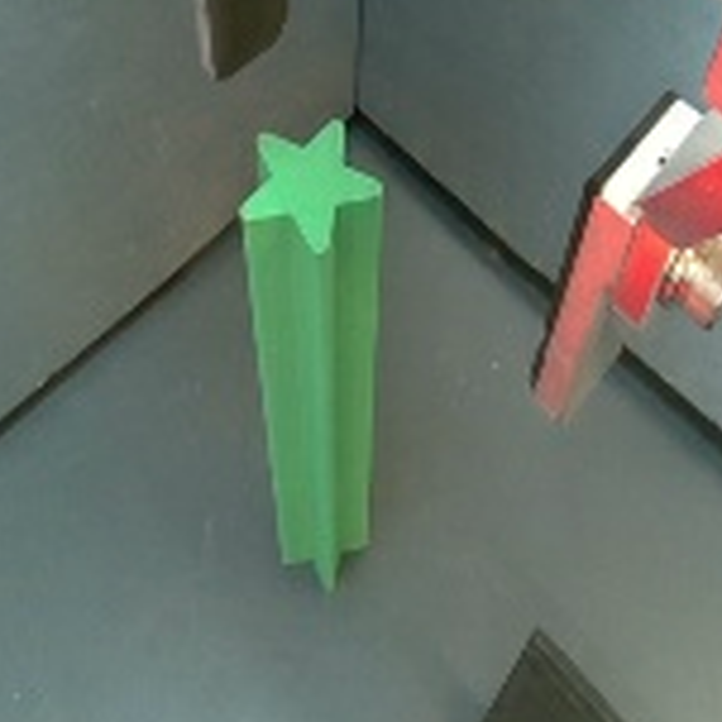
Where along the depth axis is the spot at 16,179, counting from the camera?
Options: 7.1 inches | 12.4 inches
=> 12.4 inches
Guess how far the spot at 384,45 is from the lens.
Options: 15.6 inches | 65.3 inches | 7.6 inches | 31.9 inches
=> 15.6 inches
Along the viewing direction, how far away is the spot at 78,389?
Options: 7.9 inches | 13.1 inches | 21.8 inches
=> 13.1 inches
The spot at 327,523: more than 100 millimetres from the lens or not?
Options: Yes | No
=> Yes
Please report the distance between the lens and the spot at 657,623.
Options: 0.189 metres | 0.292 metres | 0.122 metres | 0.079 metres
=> 0.292 metres
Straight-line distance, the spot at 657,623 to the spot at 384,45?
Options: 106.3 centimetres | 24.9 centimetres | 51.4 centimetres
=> 24.9 centimetres
